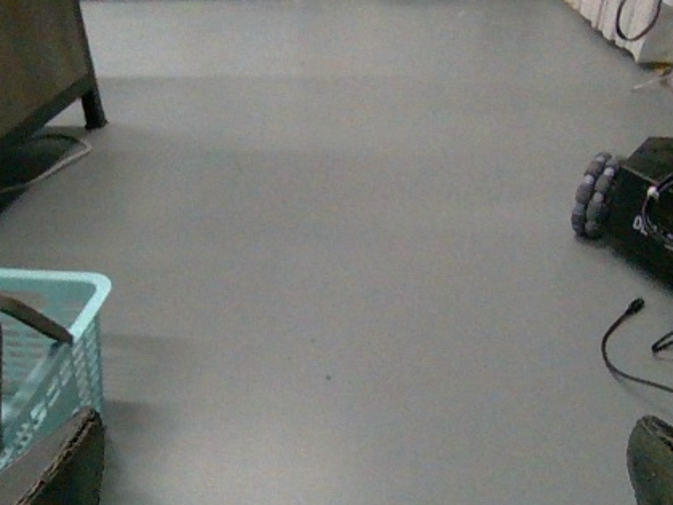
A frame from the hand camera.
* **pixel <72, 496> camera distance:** 3 inches
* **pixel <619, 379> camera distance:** 35 inches
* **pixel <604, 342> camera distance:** 38 inches
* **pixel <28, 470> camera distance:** 3 inches
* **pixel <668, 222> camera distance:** 40 inches
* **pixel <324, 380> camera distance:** 35 inches
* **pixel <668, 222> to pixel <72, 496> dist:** 43 inches
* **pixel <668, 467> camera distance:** 4 inches
